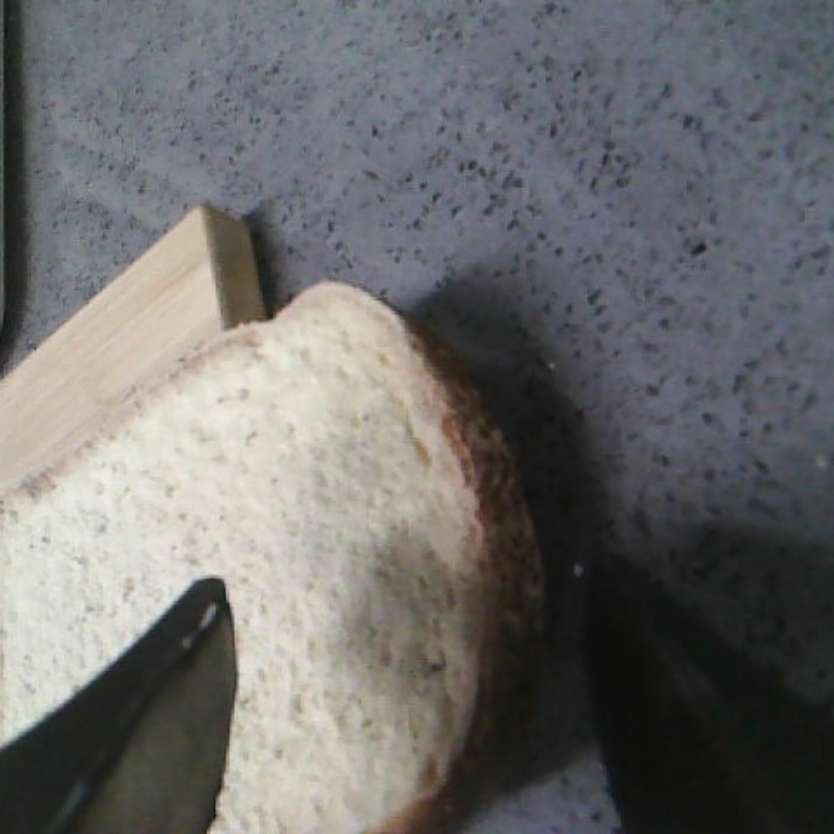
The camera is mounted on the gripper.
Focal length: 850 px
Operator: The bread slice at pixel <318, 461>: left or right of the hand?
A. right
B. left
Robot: B
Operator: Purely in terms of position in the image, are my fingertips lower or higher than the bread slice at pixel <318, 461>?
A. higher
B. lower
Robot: B
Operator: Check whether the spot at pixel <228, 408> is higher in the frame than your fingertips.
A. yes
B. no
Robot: A
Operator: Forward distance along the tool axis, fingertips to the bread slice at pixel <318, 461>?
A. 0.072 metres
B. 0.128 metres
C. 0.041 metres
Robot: C
